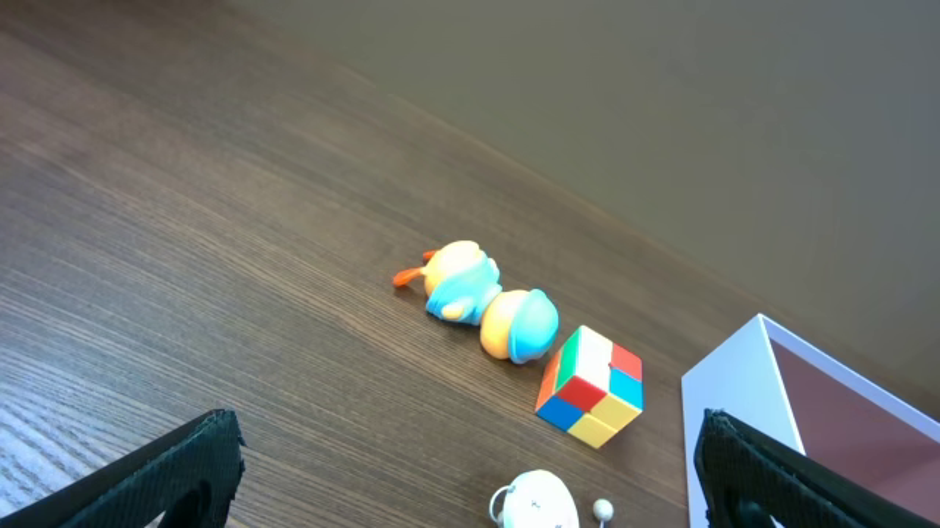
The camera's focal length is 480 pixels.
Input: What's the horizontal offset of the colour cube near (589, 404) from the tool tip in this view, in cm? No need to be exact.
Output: Estimate: 8 cm to the right.
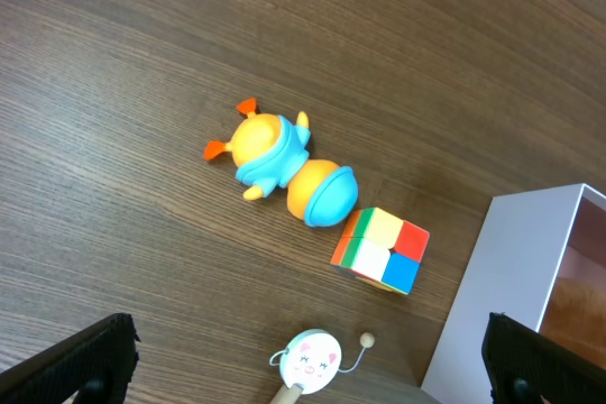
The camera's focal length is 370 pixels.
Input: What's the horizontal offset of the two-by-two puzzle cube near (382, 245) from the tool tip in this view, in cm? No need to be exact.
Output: Estimate: 5 cm to the right.
